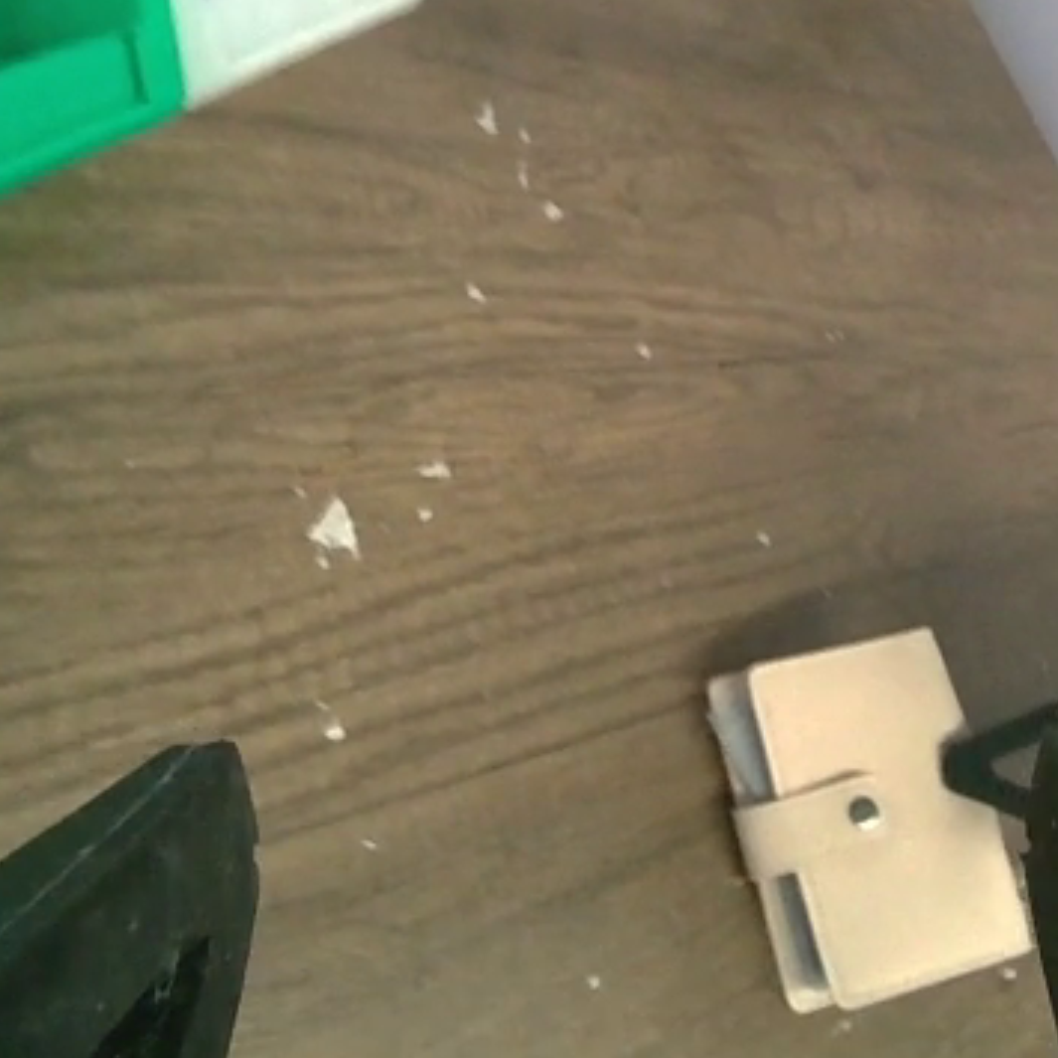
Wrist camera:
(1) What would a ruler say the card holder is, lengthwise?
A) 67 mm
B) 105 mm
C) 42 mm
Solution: B
